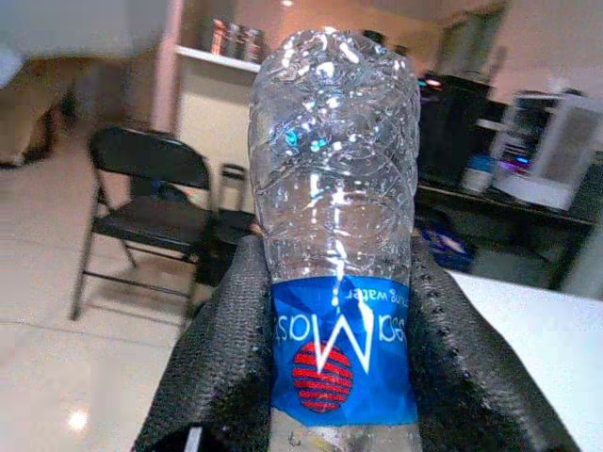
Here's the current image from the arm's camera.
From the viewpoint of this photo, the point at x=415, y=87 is 0.095 m away.
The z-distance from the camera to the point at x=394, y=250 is 0.077 m.
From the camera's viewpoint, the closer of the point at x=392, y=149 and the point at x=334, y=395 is the point at x=334, y=395.
